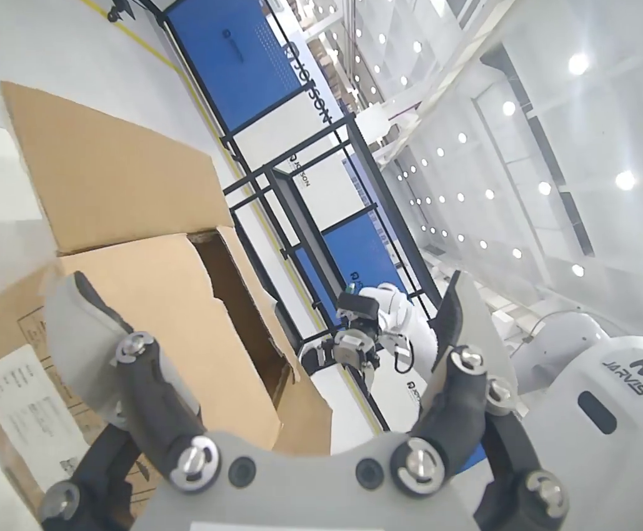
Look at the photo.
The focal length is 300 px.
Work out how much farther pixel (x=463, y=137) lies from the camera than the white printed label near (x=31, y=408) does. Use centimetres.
Roughly 519.2 cm.
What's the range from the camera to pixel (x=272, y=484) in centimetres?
It's roughly 5.6 cm from the lens.
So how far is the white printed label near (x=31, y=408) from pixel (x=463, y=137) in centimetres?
About 636.0 cm.
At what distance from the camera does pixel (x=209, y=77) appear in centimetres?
I'd estimate 298.3 cm.
